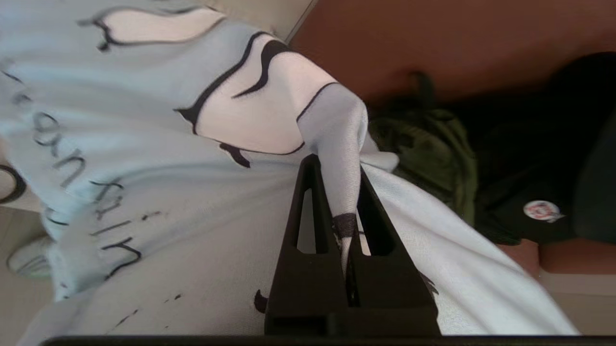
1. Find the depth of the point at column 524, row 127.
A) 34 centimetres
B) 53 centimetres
B
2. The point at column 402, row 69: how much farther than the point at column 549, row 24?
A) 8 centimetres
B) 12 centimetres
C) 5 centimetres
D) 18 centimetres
D
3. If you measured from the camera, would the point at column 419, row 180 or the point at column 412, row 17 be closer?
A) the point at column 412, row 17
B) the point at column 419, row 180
A
